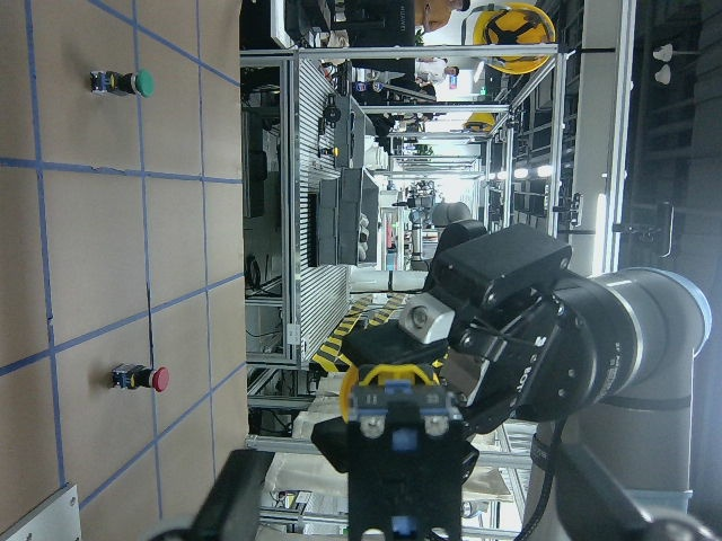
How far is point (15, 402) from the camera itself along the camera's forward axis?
0.627 meters

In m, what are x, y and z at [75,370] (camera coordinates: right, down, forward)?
(-0.405, 0.137, 0.732)

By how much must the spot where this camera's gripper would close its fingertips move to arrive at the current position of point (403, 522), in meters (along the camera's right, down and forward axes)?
(0.000, 0.023, 0.008)

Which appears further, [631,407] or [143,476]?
[143,476]

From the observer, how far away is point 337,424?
26.2cm

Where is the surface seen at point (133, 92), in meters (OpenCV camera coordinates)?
(-0.332, -0.259, 0.753)

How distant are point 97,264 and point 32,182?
0.167m

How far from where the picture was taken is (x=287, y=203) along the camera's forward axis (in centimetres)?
205.1

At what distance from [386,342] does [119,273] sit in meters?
0.685

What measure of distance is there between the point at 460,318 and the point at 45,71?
658mm

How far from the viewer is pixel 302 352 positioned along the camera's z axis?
2104mm

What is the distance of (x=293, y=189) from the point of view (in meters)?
2.044

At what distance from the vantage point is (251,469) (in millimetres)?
137

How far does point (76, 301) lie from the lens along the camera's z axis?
73.0 cm

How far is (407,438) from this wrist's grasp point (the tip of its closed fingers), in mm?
9

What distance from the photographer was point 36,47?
64.1 centimetres

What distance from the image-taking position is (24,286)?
2.086 ft

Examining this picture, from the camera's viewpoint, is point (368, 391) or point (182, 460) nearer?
point (368, 391)

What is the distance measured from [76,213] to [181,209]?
1.016ft

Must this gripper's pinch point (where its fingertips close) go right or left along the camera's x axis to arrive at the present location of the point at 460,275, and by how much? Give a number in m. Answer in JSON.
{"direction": "right", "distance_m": 0.036}

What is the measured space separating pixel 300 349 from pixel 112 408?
1.284 meters

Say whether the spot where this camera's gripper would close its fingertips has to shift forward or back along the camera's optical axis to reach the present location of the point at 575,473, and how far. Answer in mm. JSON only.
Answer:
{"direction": "back", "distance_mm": 26}

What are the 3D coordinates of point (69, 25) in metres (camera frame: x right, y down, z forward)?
(-0.394, -0.331, 0.696)

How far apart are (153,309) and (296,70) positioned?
53.58 inches

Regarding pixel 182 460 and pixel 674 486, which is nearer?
pixel 674 486

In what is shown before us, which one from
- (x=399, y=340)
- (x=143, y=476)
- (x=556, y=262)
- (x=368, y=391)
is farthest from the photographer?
(x=143, y=476)

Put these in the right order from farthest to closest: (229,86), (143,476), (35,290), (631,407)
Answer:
(229,86), (143,476), (35,290), (631,407)
